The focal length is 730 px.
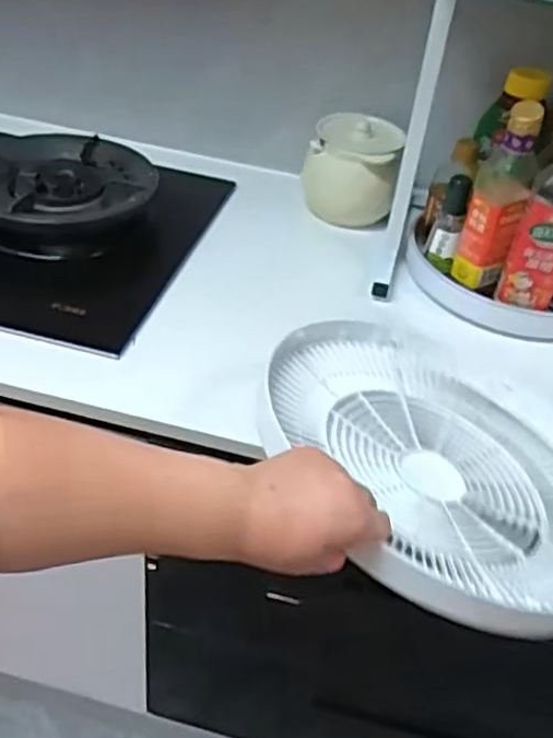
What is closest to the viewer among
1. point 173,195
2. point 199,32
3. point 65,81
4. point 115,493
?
point 115,493

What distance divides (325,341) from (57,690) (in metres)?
0.91

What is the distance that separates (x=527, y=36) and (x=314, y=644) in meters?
0.88

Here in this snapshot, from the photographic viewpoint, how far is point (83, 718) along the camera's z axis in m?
1.26

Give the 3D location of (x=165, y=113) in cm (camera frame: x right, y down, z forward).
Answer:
(-20.7, -47.7, 135.0)

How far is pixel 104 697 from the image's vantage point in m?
1.27

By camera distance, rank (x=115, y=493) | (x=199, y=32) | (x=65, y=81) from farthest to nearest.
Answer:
(x=65, y=81)
(x=199, y=32)
(x=115, y=493)

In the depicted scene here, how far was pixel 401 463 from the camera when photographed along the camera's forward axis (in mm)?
657

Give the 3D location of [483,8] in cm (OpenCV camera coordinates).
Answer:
(22.1, -38.5, 76.4)

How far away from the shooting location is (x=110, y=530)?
412 mm

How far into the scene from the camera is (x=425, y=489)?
2.086 feet

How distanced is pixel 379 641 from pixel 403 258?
1.862ft

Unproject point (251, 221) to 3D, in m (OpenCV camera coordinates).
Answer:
(-0.036, -0.216, 1.063)

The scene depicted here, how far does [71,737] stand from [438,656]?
0.63 m

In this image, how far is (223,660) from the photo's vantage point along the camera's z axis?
112.6 centimetres

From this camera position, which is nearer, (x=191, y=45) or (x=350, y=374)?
(x=350, y=374)

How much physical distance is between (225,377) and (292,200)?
0.41 m

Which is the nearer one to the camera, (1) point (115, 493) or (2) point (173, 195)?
(1) point (115, 493)

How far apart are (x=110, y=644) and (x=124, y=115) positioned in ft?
3.17

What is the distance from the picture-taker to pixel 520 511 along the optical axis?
2.162ft

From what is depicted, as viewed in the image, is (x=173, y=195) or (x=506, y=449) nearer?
(x=506, y=449)

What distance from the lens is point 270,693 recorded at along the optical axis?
45.90 inches

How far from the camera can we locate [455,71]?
878mm
